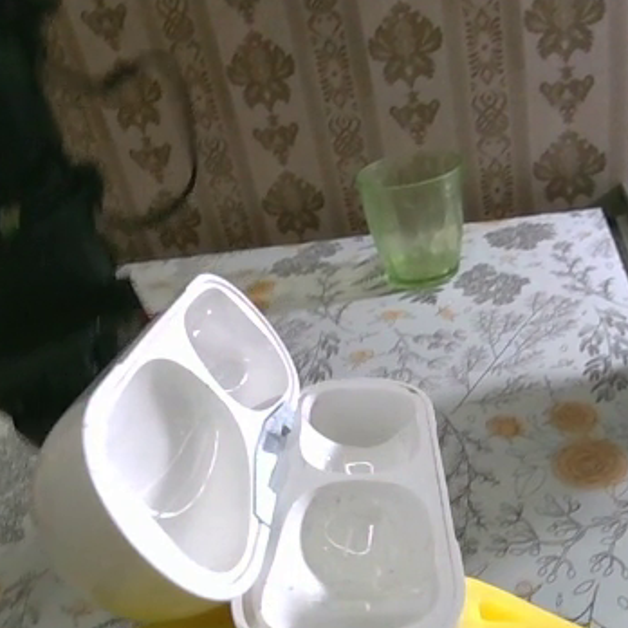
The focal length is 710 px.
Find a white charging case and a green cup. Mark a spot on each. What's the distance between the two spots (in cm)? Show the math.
White charging case: at (350, 556), depth ≈ 6.7 cm
Green cup: at (414, 215), depth ≈ 53.2 cm
Difference across the image ≈ 14.2 cm
Depth difference = 53.2 - 6.7 = 46.5 cm
Straight-line distance = sqrt(difference across the image^2 + depth difference^2) = sqrt(14.2^2 + 46.5^2) = 48.6 cm
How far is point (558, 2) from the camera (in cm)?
60.3
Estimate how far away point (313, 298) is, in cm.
59.6
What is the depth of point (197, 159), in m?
0.736
